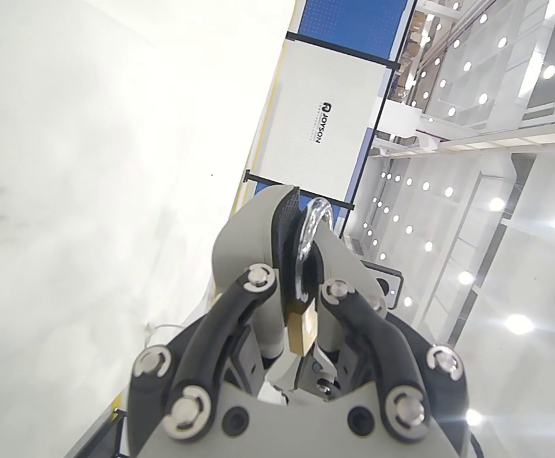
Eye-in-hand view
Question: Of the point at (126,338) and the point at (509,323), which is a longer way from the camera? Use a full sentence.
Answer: From the camera's viewpoint, the farther of the point at (126,338) and the point at (509,323) is the point at (509,323).

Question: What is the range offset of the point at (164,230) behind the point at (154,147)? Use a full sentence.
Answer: Depth-wise, the point at (164,230) exceeds the point at (154,147) by 0.080 meters.

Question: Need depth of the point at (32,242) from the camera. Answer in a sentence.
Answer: The distance from the camera to the point at (32,242) comes out to 0.171 meters.

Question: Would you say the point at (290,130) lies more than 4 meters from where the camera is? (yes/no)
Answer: No.

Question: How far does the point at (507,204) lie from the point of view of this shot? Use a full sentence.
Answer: In this image, the depth of the point at (507,204) is roughly 8.800 meters.

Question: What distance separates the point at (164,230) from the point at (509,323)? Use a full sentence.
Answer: The point at (164,230) and the point at (509,323) sit about 10.478 meters from each other.

